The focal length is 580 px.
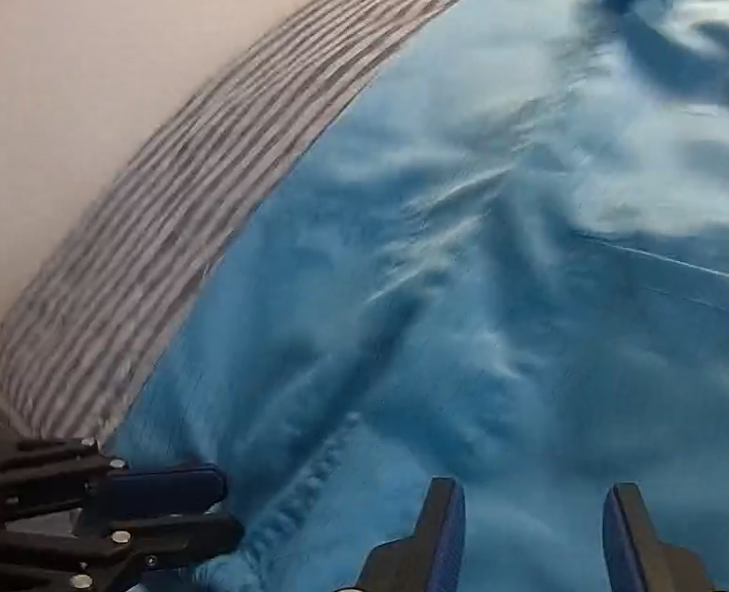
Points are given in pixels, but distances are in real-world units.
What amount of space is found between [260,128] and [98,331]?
0.186m

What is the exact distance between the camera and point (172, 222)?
0.390 meters

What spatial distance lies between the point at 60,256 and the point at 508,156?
0.384 metres

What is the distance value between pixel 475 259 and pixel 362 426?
76 millimetres

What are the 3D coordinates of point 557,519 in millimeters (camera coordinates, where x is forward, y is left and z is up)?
(162, -57, -69)

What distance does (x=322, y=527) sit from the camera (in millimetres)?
184

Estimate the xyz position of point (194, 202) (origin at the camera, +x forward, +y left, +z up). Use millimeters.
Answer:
(395, 122, 65)

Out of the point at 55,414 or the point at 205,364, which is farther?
the point at 55,414

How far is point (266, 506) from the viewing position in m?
0.206

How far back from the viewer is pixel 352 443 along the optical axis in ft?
0.660

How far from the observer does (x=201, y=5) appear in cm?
51.4

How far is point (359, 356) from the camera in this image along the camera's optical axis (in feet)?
0.728

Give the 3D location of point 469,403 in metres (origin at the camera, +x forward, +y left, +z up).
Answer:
(0.188, -0.034, -0.035)

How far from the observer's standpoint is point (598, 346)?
0.184 metres

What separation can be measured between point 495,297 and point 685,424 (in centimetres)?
8.1

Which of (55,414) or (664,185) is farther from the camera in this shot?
(55,414)

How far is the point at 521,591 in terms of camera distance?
0.503 feet

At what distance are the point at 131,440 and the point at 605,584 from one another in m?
0.213

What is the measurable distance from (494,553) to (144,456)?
163mm

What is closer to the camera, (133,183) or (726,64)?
(726,64)

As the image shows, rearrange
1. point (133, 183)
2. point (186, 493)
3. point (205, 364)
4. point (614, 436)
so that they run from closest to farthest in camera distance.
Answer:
point (614, 436), point (186, 493), point (205, 364), point (133, 183)

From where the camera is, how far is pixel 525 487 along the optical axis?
6.71 inches

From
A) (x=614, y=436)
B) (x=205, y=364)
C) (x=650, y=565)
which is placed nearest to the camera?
(x=650, y=565)
